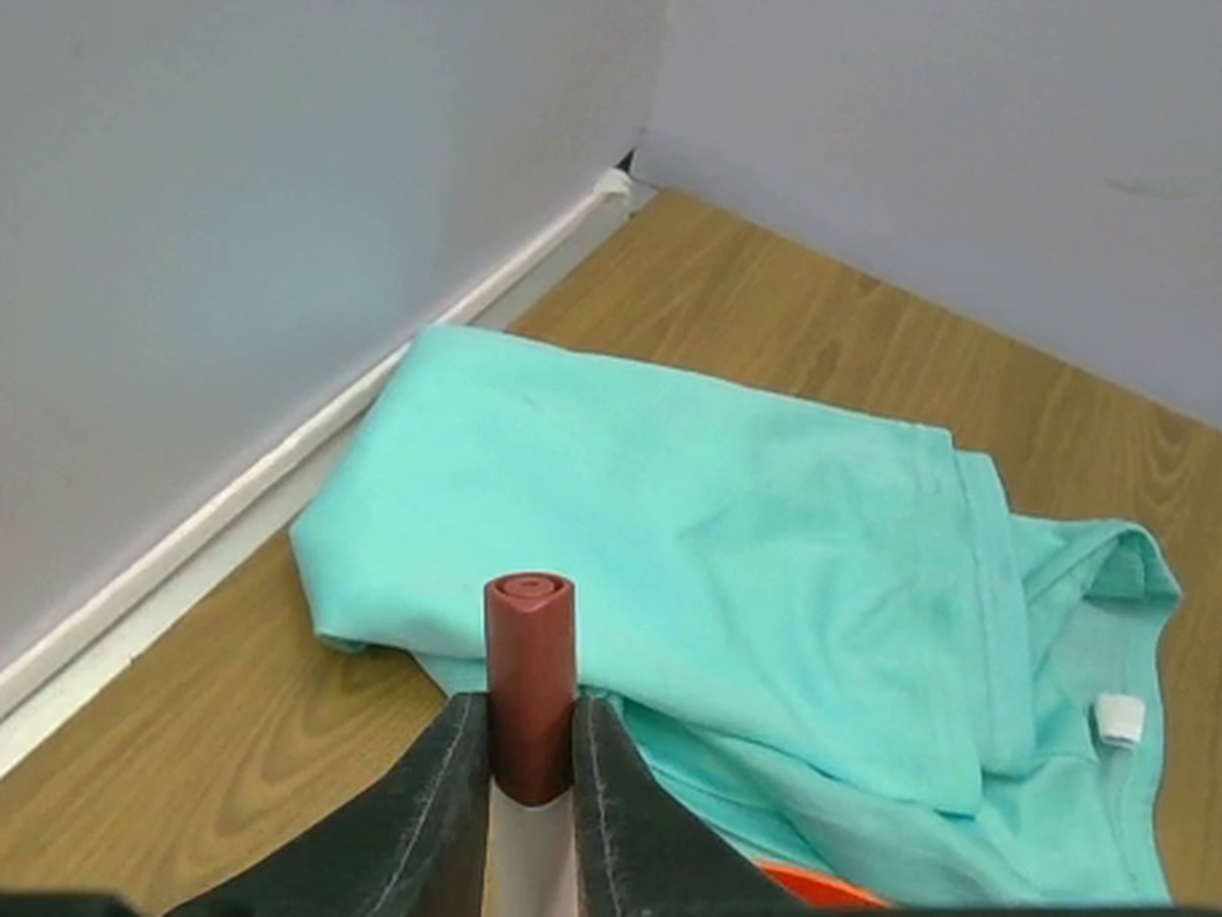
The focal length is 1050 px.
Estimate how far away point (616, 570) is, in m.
0.366
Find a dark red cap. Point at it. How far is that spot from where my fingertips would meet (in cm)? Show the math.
Where the fingertips would meet: at (531, 722), depth ≈ 14.9 cm
Dark red cap: at (530, 637), depth ≈ 14.0 cm
Forward = object depth - fingertip depth = 14.0 - 14.9 = -0.9 cm
Right of the fingertips ≈ 0.0 cm
Down from the fingertips ≈ -1.2 cm
Total distance = √(forward² + right² + down²) = √((-0.9)² + 0.0² + (-1.2)²) = 1.5 cm
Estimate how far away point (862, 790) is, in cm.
31.1
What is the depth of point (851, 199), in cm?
58.5
